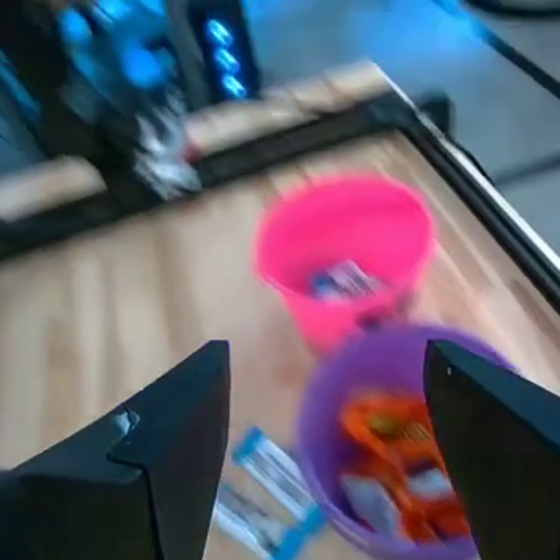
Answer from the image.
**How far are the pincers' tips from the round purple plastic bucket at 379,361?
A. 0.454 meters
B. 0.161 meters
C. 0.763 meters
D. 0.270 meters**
D

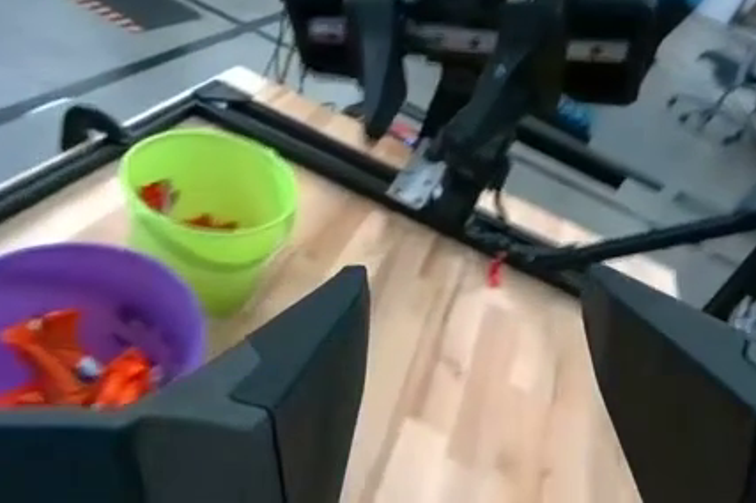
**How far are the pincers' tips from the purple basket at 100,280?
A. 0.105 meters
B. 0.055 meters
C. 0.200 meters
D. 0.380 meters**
D

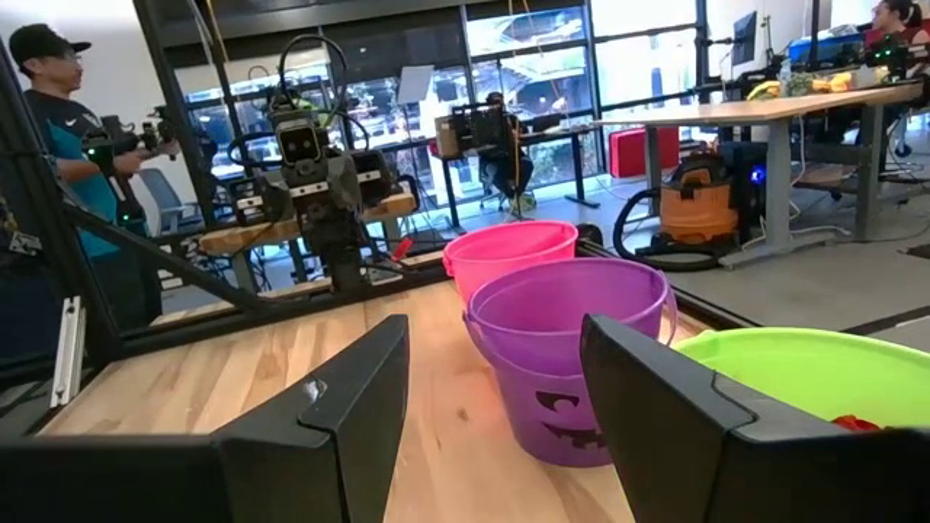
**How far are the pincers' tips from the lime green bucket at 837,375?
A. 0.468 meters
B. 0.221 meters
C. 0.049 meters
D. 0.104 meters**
B

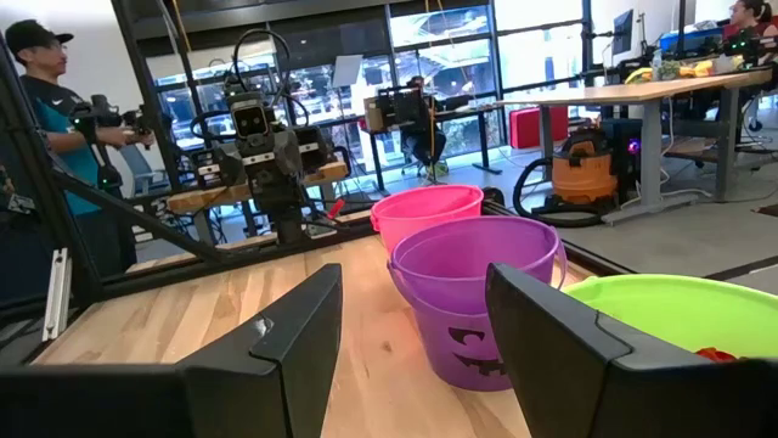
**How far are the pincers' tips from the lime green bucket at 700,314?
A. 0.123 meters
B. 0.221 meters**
B

